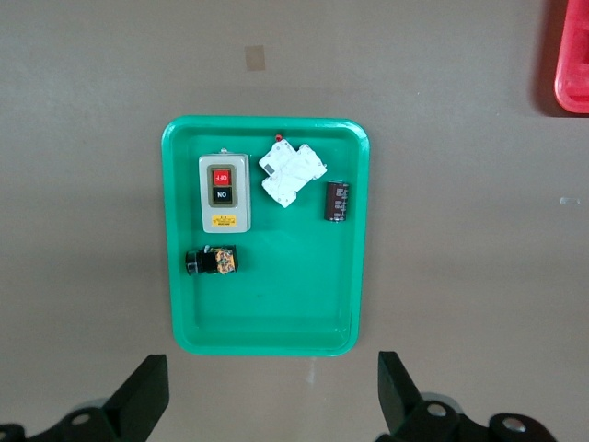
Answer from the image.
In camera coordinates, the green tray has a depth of 527 millimetres.
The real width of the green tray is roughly 263 millimetres.
